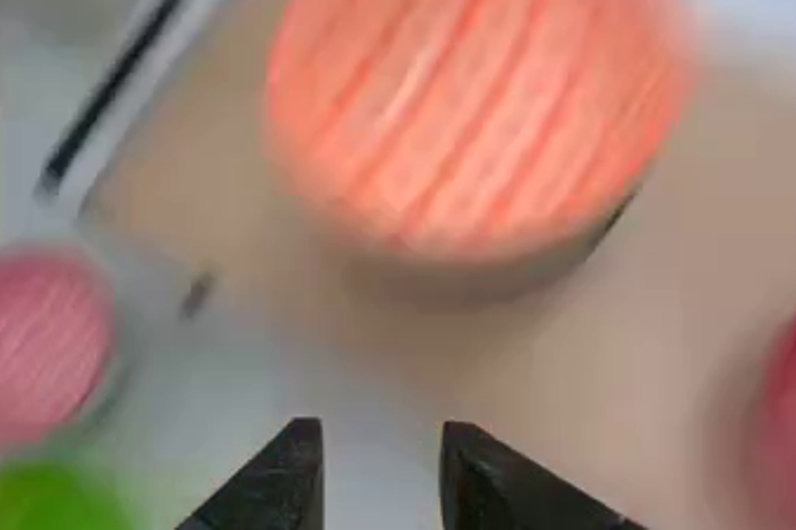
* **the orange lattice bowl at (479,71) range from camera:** 0.201 meters
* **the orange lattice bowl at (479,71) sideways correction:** 0.034 meters right
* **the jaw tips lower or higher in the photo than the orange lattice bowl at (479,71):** Lower
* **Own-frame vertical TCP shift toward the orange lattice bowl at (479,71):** Up
